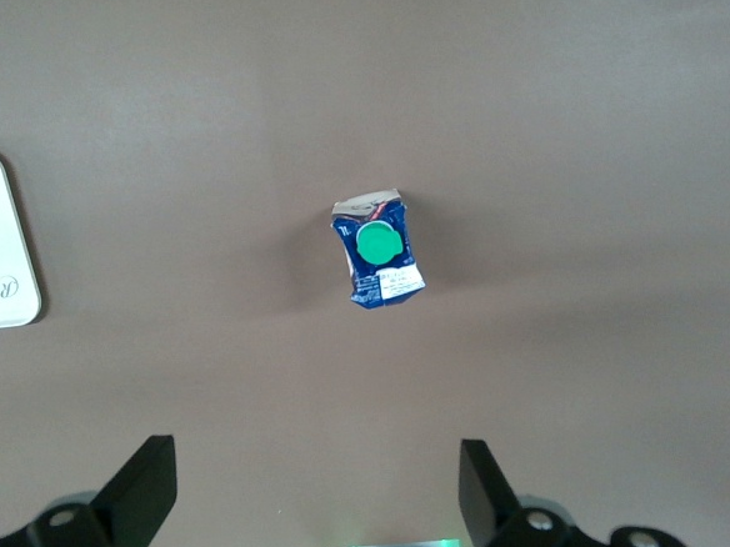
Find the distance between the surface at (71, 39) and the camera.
Approximately 523 millimetres.
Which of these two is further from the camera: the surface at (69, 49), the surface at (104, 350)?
The surface at (104, 350).
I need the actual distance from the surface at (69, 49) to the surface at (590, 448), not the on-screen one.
Approximately 799 millimetres.
